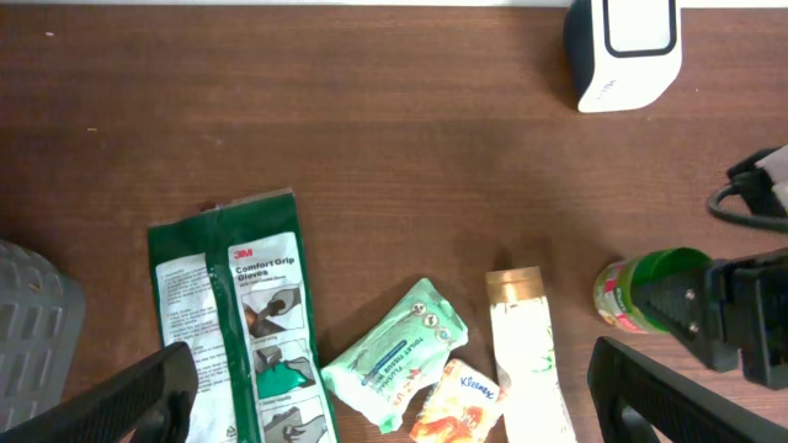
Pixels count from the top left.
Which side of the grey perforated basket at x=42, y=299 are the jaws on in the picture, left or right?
right
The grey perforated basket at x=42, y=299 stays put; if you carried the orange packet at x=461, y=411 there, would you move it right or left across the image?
left
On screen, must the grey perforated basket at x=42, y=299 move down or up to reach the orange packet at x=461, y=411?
down
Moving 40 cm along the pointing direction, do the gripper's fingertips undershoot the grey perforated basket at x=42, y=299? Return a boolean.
False
